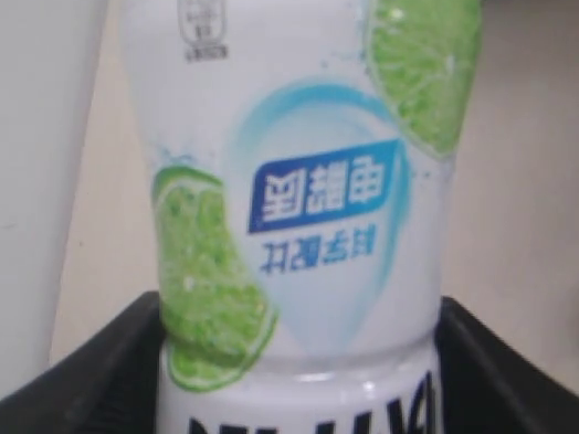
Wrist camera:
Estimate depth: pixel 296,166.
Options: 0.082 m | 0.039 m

0.082 m

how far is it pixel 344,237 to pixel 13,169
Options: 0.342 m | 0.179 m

0.342 m

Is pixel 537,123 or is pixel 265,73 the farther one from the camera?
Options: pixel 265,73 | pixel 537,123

pixel 537,123

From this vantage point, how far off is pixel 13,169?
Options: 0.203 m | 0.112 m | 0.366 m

0.366 m

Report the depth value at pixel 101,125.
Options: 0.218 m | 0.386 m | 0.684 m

0.386 m

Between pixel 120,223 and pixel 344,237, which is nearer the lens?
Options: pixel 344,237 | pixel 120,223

pixel 344,237

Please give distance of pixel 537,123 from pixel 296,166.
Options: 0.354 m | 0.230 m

0.230 m

